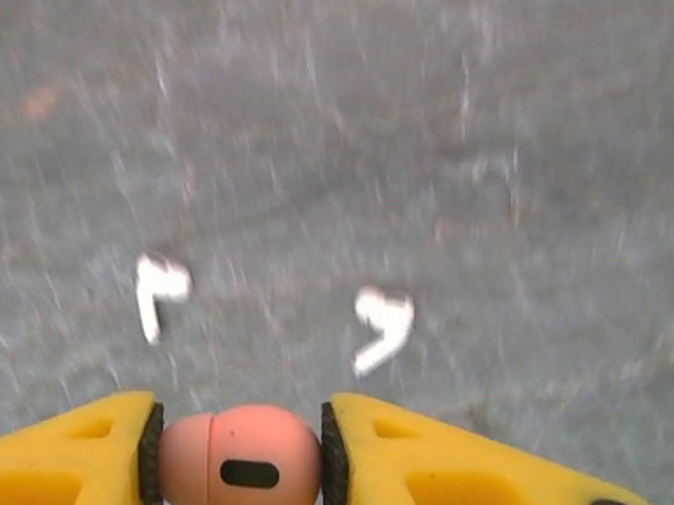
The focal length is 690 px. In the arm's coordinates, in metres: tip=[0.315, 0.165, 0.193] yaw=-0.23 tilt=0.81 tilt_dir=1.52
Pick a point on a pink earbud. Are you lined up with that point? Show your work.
Pink earbud: pixel (246, 472)
Spot straight below the gripper: (246, 425)
Gap right in the picture ≈ 0.000 m
Gap up in the picture ≈ -0.005 m
Picture right, in the arm's axes = (cos(yaw), sin(yaw)) = (cos(-0.23), sin(-0.23)) = (0.974, -0.228)
Picture up, in the arm's axes = (-sin(yaw), cos(yaw)) = (0.228, 0.974)
Move = gap right * picture right + gap up * picture up = 0.000 * (0.974, -0.228) + (-0.005) * (0.228, 0.974) = (-0.001, -0.005) m
Goal = tip + move = (0.315, 0.165) + (-0.001, -0.005) = (0.314, 0.160) m
Length of the move = sqrt((-0.001)^2 + (-0.005)^2) = 0.005 m
Lined up (within 0.02 m)? 0.005 < 0.02, so yes
